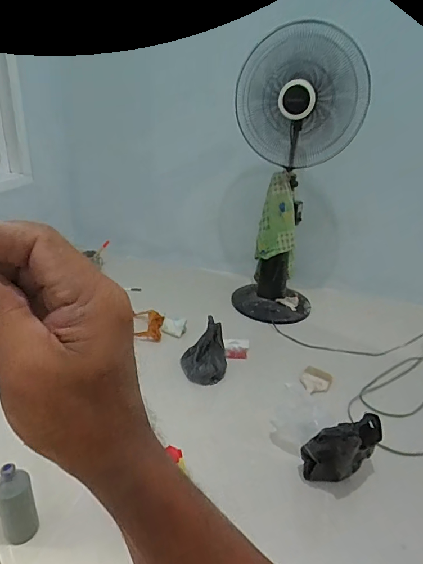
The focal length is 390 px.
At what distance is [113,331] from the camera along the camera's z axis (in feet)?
0.650

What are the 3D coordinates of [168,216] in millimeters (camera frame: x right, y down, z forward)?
(-241, -367, 2181)

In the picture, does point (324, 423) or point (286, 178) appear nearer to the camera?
point (324, 423)

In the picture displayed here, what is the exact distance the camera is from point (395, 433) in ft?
4.301

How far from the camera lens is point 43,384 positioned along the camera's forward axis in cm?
17.8

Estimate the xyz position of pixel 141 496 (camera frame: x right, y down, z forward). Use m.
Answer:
(-0.038, 0.116, 0.212)

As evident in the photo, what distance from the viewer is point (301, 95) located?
1407 millimetres

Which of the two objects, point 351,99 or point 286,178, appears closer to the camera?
point 351,99

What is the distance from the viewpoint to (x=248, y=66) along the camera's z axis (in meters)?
1.477

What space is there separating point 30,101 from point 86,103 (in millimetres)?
257

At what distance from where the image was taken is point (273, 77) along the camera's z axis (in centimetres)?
141.9

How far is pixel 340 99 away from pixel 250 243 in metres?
0.815

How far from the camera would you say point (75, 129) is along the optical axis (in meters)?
1.989

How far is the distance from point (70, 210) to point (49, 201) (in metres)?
0.113

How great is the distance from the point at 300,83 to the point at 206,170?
740 millimetres

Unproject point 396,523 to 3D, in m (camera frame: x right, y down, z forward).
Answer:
(0.468, 0.612, 0.986)

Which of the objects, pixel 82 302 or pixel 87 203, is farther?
pixel 87 203

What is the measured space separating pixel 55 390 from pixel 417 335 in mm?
1869

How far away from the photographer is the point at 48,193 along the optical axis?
207.8cm

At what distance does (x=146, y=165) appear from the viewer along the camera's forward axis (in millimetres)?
2091

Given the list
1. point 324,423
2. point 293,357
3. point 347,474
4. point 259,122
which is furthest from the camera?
point 293,357

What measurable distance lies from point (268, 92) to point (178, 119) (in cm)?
65.3

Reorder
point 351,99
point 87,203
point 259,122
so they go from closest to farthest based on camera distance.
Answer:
1. point 351,99
2. point 259,122
3. point 87,203
